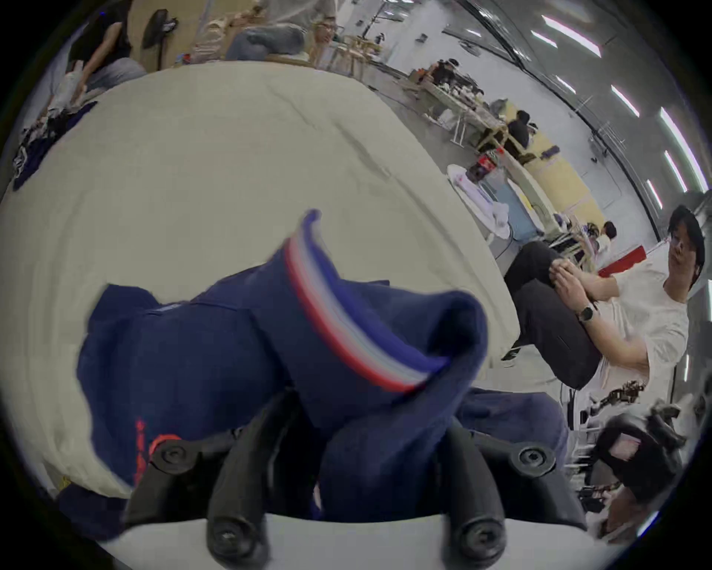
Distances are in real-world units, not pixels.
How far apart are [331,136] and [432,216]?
234mm

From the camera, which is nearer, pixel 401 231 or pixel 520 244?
pixel 401 231

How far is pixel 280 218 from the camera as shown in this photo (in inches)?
8.43

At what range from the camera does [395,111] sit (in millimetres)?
1978

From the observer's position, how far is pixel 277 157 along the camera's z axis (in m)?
0.248

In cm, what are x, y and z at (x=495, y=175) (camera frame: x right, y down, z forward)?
(174.2, -137.9, 201.5)

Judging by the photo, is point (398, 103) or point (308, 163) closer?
point (308, 163)

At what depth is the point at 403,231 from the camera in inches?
11.33

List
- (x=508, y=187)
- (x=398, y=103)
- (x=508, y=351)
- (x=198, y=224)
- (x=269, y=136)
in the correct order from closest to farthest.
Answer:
(x=198, y=224), (x=269, y=136), (x=508, y=351), (x=508, y=187), (x=398, y=103)

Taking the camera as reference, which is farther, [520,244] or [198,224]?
[520,244]

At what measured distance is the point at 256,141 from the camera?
0.804 ft

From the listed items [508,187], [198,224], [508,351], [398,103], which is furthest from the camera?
[398,103]

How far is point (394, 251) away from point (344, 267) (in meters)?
0.077

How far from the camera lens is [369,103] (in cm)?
50.3

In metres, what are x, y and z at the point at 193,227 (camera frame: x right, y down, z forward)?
(-0.166, -0.059, 0.168)

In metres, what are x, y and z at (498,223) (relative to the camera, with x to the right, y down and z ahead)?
(0.426, -0.187, 0.521)

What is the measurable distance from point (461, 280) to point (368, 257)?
0.542ft

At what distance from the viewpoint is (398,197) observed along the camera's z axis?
0.317 meters

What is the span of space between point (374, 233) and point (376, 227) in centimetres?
1.3

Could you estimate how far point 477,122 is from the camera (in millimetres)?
2330

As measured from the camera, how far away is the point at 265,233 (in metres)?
0.200

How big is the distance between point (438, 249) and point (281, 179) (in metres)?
0.245

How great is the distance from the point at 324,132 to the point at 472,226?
1.159 ft
